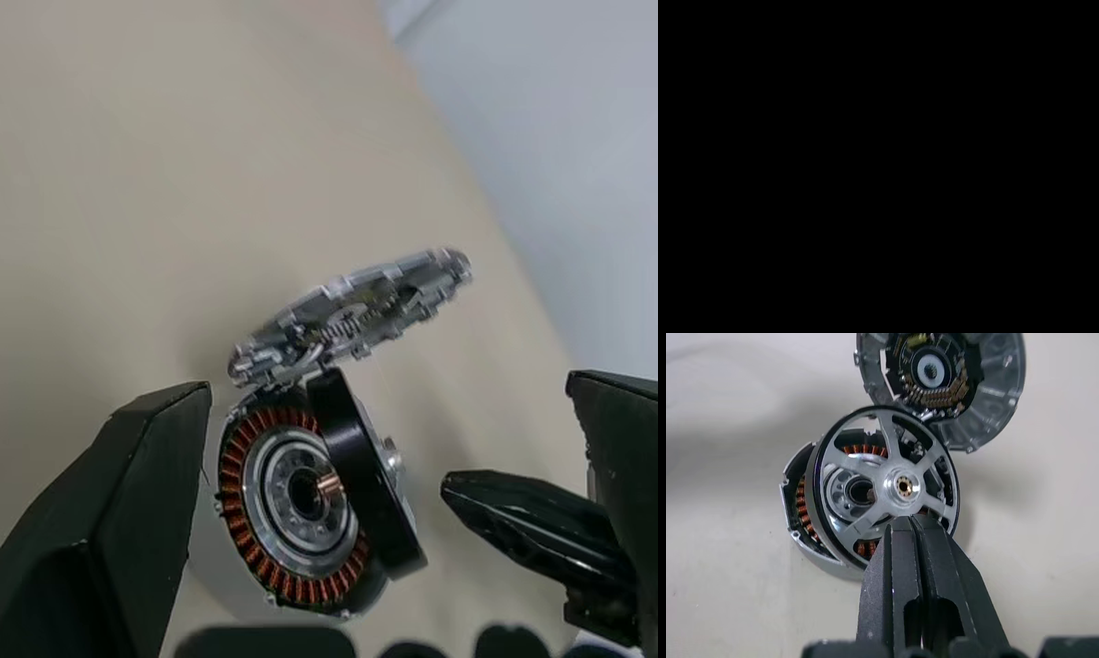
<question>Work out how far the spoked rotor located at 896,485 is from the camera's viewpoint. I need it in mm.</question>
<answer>123</answer>
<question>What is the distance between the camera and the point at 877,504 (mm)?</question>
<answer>111</answer>
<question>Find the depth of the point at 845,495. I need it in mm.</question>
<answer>137</answer>
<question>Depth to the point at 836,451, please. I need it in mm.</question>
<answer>116</answer>
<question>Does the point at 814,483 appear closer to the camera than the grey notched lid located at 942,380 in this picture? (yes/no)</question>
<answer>yes</answer>
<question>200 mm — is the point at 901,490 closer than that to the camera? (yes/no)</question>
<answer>yes</answer>
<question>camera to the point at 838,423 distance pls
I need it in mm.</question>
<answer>121</answer>
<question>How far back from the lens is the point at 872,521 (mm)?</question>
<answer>113</answer>
